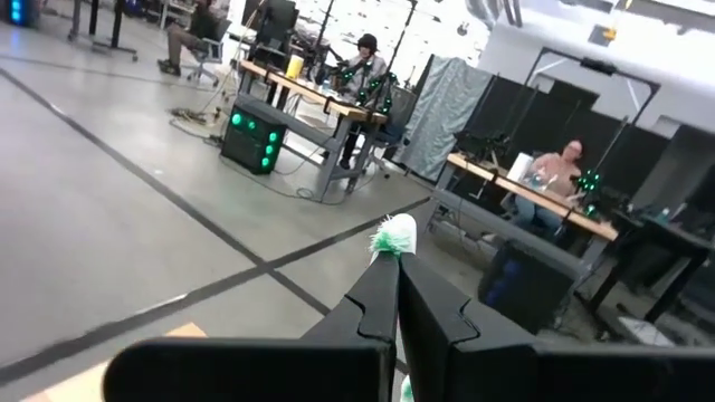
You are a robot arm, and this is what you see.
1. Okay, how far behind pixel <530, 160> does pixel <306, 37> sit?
0.93 metres
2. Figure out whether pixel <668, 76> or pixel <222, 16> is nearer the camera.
pixel <668, 76>
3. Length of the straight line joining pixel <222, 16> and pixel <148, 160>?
2.96 metres
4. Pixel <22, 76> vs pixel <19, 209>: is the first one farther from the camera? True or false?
true
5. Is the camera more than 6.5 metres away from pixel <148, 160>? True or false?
false
